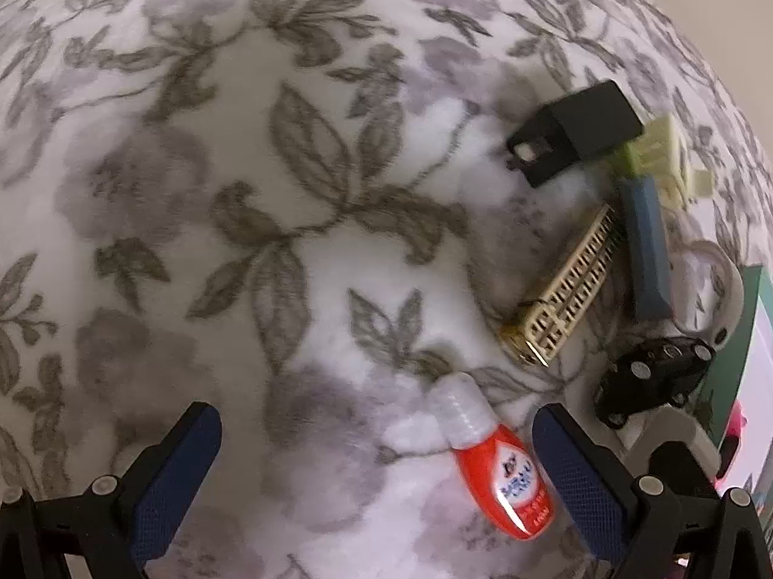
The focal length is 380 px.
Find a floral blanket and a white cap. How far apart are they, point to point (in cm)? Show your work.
Floral blanket: at (198, 138), depth ≈ 12.4 cm
White cap: at (466, 418), depth ≈ 12.0 cm
Gap in the image plane ≈ 14.3 cm
Depth gap = 12.4 - 12.0 = 0.4 cm
Total distance = √(gap in the image plane² + depth gap²) = √(14.3² + 0.4²) = 14.3 cm
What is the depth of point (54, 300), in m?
0.11
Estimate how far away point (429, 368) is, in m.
0.13
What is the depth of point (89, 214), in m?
0.11
